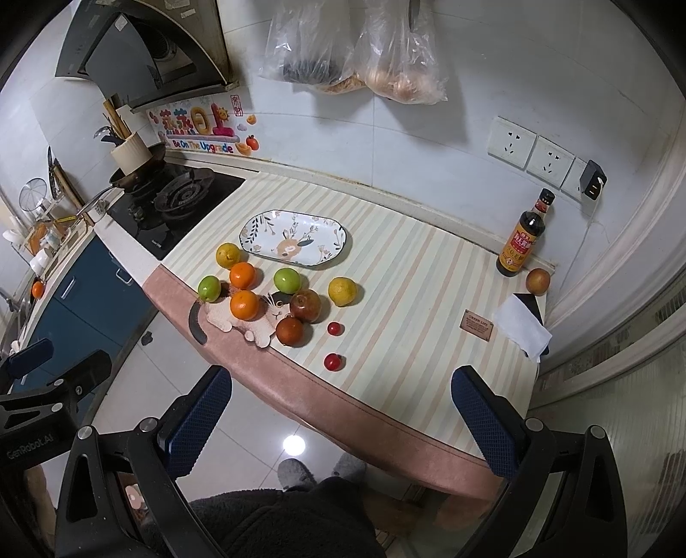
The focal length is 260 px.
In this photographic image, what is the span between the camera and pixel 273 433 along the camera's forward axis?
3.579ft

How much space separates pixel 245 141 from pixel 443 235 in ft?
2.344

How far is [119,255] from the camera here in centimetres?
68.8

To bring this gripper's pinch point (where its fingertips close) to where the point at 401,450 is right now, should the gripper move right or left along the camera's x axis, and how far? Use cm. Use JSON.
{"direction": "right", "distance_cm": 10.4}

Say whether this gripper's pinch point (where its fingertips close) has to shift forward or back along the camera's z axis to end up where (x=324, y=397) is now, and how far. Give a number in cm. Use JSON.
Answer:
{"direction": "forward", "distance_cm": 32.2}

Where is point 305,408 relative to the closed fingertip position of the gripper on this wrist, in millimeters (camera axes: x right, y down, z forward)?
(-66, 172, 312)

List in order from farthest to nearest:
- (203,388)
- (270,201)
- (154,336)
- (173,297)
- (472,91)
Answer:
(154,336)
(270,201)
(173,297)
(472,91)
(203,388)

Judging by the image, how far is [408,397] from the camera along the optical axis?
0.443 metres

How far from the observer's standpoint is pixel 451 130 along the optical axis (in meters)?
0.441

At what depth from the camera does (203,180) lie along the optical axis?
76.0 cm

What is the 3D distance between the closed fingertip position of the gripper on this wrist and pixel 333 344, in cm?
38.3

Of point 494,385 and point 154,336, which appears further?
point 154,336

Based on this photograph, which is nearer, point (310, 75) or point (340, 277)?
point (310, 75)

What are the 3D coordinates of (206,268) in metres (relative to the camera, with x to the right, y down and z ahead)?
(-0.348, -0.060, 0.624)

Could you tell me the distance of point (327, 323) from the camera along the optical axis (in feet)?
1.738

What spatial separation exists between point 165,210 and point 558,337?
121.0 centimetres

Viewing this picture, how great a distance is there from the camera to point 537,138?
0.340 m

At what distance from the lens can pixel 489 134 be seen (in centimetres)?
39.9

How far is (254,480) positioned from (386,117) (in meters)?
1.447

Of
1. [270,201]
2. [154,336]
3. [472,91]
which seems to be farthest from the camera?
[154,336]

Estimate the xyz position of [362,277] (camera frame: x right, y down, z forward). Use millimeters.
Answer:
(46, -32, 585)

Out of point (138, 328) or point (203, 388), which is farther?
point (138, 328)

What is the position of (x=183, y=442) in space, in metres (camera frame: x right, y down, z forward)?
(-0.055, 0.053, 0.070)

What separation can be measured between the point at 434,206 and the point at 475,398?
0.632 metres

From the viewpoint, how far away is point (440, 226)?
65.3 centimetres

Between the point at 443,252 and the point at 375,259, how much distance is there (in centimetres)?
17.2

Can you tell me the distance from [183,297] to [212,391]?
593 millimetres
